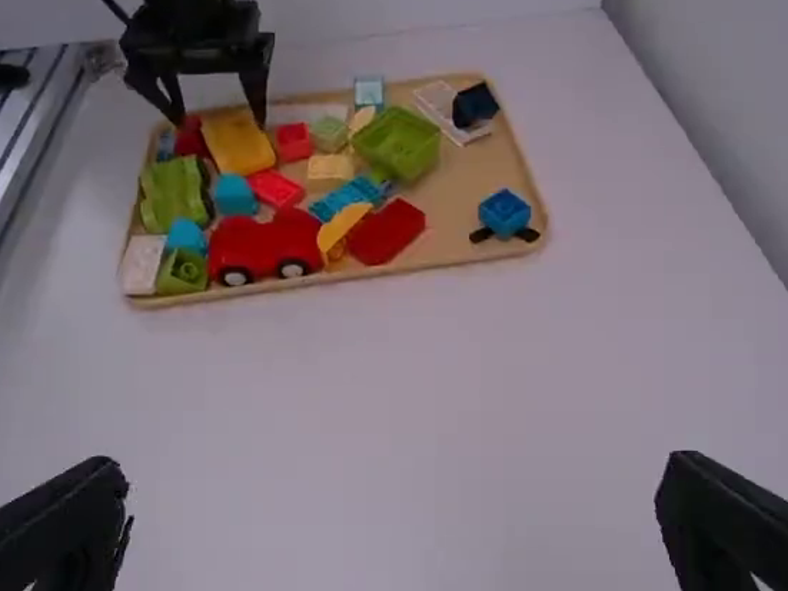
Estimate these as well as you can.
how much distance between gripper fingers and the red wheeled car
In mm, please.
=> It measures 390 mm.
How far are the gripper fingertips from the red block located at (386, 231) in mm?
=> Close to 389 mm.
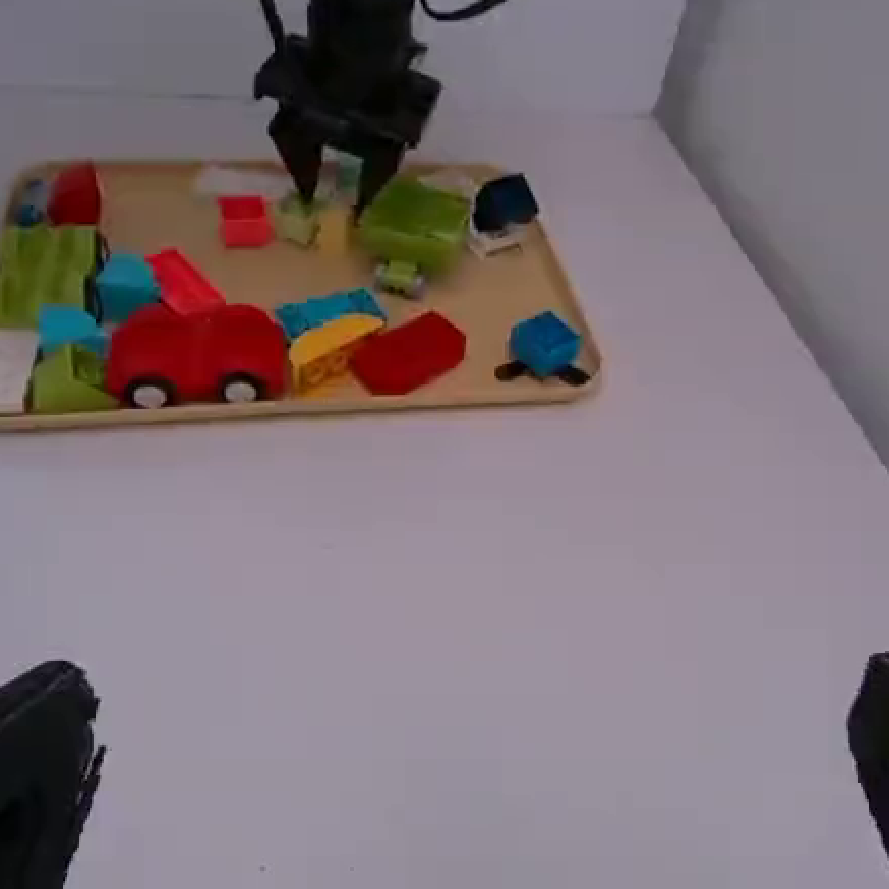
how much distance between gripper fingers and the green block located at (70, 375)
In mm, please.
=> It measures 390 mm.
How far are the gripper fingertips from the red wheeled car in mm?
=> Close to 378 mm.
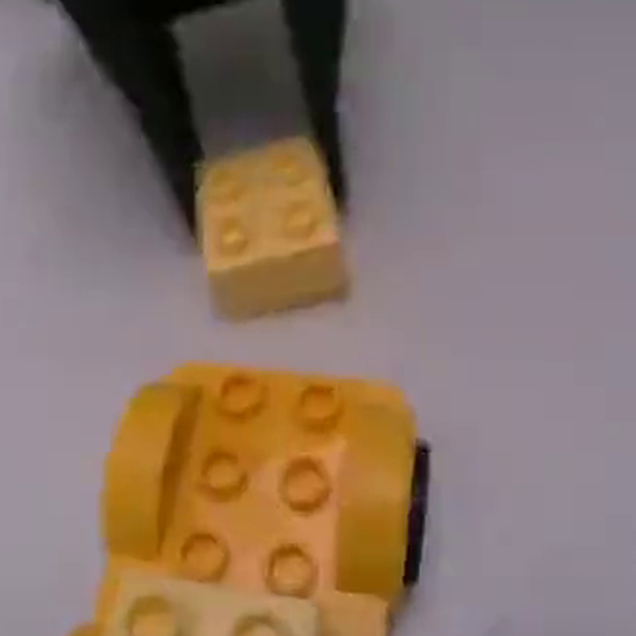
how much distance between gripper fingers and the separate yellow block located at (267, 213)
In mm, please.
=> It measures 101 mm.
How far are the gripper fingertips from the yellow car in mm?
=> Close to 47 mm.
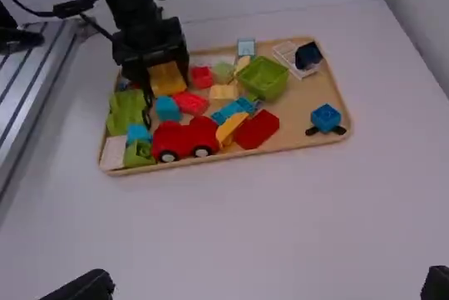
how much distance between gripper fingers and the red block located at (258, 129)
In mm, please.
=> It measures 388 mm.
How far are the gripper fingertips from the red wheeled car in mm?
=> Close to 391 mm.
